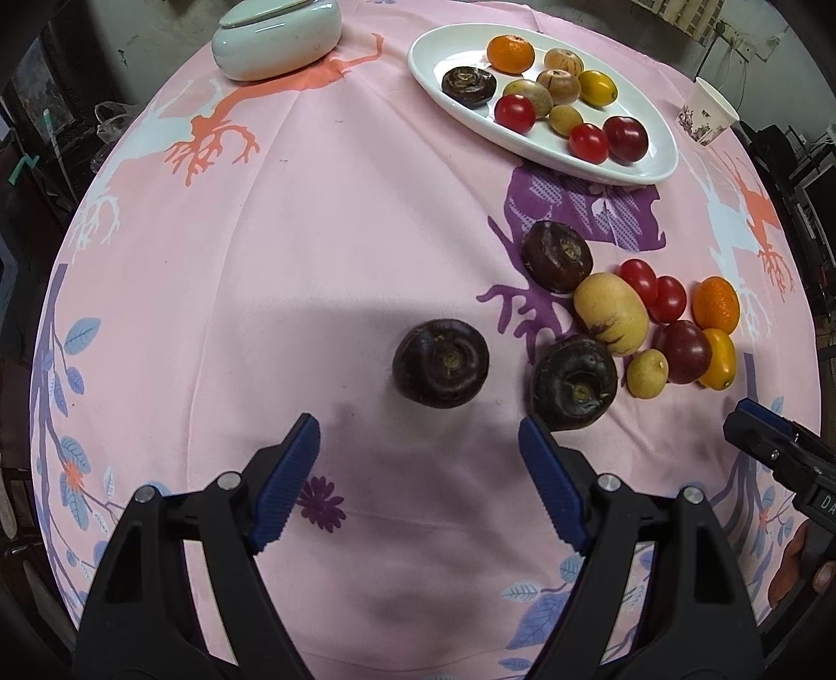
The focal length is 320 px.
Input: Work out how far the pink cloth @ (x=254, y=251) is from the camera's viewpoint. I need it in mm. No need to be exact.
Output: 164 mm
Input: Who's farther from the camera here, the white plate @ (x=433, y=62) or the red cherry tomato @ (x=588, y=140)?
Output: The white plate
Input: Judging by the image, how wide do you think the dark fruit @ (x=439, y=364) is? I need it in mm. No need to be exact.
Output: 42 mm
